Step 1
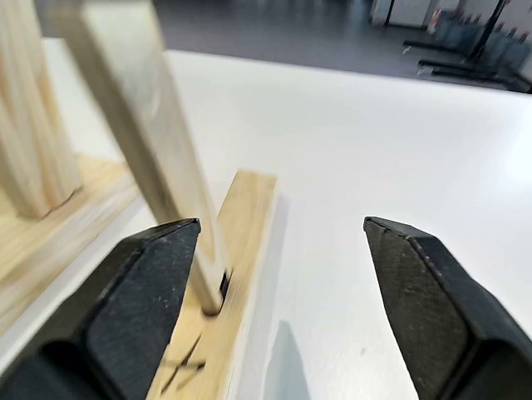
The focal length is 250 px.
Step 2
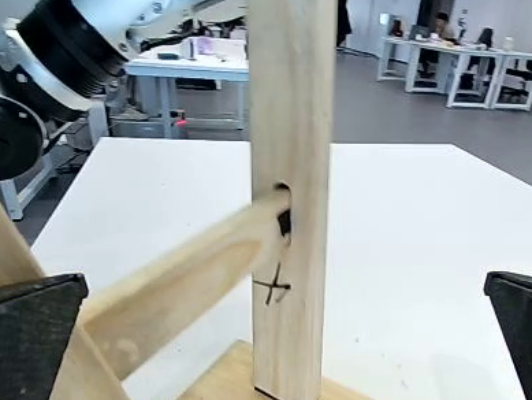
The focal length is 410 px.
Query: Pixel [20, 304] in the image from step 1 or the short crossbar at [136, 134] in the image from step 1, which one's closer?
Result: the short crossbar at [136, 134] in the image from step 1
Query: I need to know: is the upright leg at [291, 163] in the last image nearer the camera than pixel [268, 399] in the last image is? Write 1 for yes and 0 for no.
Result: 1
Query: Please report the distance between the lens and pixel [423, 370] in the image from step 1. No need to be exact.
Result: 0.06 m
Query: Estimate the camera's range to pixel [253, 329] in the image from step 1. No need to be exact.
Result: 0.14 m
